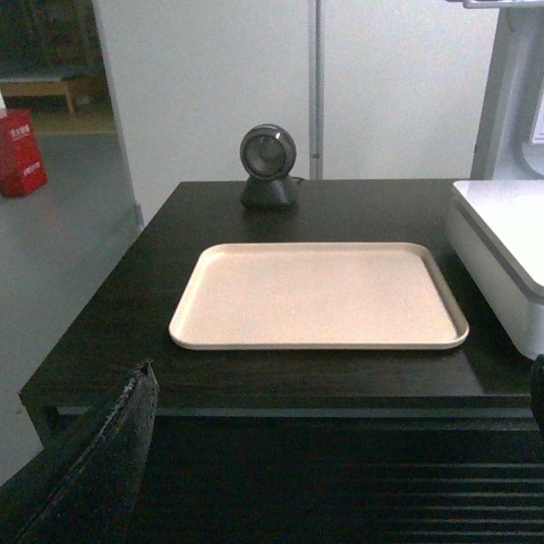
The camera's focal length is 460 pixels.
Q: Distance the end effector must still advance to come level with the flat beige tray at <317, 295>? Round it. Don't use digits.
A: Thirty-seven centimetres.
